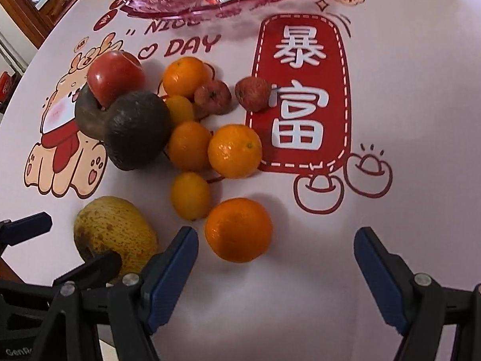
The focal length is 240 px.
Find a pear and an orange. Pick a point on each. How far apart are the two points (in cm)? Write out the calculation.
Pear: pixel (114, 234), depth: about 13.1 cm
Orange: pixel (238, 224), depth: about 14.7 cm
Difference across the image: about 8.4 cm
Depth difference = 14.7 - 13.1 = 1.6 cm
Straight-line distance = sqrt(difference across the image^2 + depth difference^2) = sqrt(8.4^2 + 1.6^2) = 8.6 cm
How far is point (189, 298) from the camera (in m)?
0.16
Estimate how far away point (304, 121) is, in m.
0.21
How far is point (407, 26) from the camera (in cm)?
25.3
